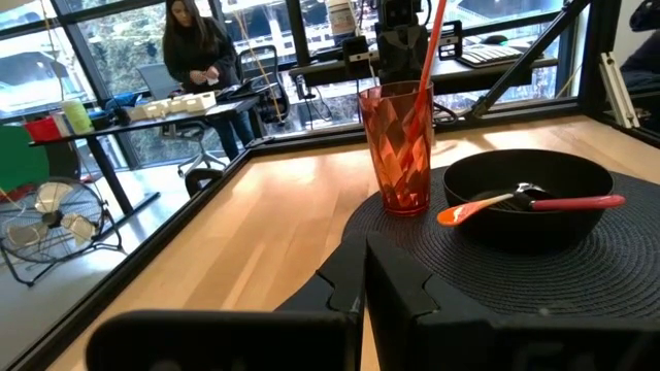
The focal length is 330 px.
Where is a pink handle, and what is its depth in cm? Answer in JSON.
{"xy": [599, 202], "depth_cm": 26.3}
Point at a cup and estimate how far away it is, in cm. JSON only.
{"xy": [399, 133], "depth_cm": 40.2}
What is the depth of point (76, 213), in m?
2.370
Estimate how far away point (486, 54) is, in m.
1.120
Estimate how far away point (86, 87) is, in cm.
359.0
